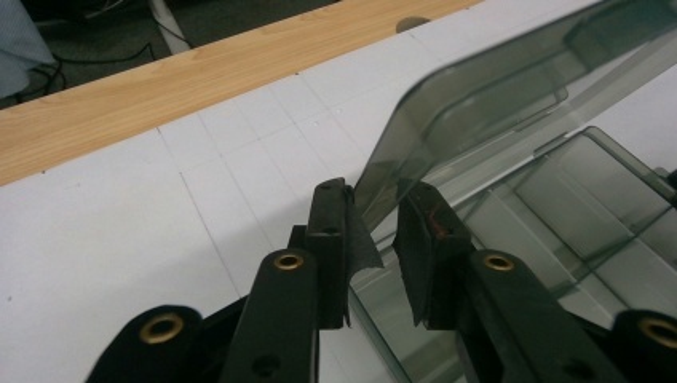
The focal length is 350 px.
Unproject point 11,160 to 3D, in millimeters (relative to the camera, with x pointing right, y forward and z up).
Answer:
(-251, 264, 24)

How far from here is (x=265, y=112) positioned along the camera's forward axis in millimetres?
276

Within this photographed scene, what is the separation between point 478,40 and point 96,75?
138.2 cm

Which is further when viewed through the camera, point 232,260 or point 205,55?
point 205,55

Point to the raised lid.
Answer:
(495, 102)

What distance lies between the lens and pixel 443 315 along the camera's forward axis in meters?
0.081

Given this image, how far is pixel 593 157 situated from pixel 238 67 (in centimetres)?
29.4

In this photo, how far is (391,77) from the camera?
30.2 cm

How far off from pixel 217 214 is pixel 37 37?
905 millimetres

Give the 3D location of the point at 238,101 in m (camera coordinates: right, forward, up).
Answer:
(-0.082, 0.281, 0.074)

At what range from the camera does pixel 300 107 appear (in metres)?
0.280

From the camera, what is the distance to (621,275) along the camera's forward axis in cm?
19.8

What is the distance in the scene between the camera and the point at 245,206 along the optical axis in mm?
232

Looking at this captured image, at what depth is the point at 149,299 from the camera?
199 mm

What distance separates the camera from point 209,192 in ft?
0.778

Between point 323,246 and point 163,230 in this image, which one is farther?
point 163,230

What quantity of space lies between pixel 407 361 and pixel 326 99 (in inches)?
7.88

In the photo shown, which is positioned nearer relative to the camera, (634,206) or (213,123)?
(634,206)
